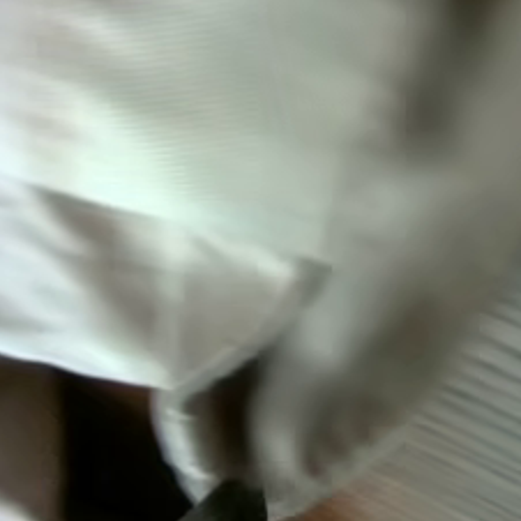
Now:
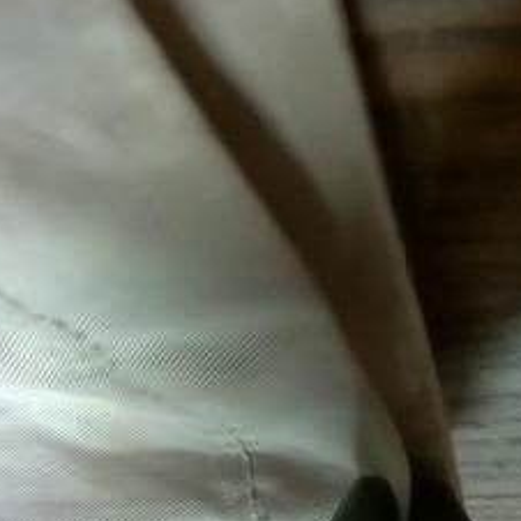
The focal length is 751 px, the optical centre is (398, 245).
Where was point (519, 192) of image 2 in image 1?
moved
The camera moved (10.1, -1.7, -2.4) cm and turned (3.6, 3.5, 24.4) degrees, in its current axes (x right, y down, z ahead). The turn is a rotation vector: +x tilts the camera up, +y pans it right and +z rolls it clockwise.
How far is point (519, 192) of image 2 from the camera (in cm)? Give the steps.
Match in image 1: it moved, so can't triangulate
Depth ≈ 8.8 cm
